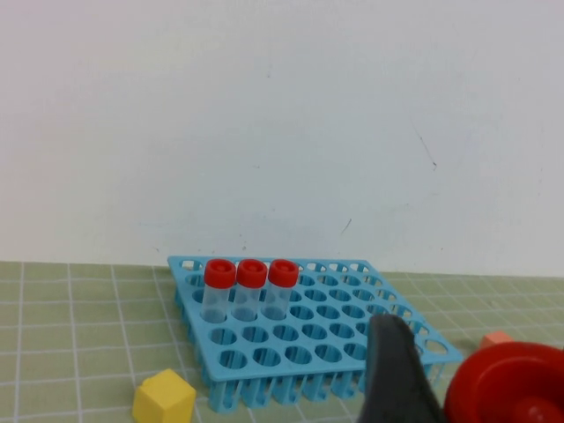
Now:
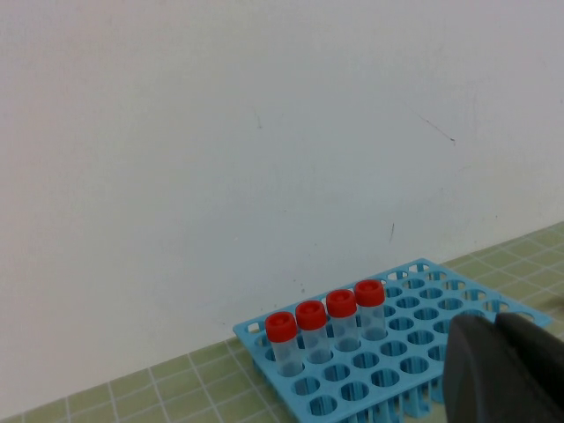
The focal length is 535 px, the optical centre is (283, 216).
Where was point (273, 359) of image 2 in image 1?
[199, 301]
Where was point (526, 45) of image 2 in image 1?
[534, 105]
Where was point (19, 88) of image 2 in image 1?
out of view
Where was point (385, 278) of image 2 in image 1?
[326, 265]
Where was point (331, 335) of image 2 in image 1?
[262, 299]
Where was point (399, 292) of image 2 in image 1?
[335, 283]
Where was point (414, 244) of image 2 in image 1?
[361, 245]
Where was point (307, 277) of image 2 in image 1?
[254, 237]
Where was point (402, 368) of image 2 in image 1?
[316, 352]
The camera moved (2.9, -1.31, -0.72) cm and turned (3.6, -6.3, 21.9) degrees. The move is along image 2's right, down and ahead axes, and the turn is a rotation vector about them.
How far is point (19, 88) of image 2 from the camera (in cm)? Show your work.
Same point in image 1: out of view, so can't triangulate
Estimated depth ≈ 57.1 cm
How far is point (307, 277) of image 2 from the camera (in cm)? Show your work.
Same point in image 1: (254, 237)
Lens distortion: small
Without the rotation = (254, 237) rotated by (-3.6, 6.3, -21.9) degrees = (328, 268)
Disparity in x = 328 − 307 = 21 px
Pixels from centre = 328 − 283 = 45 px
Depth = (focal length × move right − pixels from centre × move ahead) ÷ disparity = (535 × 2.9 − 45 × (-0.72)) ÷ 21 = (1551.5 − (-32.4)) ÷ 21 = 1583.9 ÷ 21 = 75.4 cm
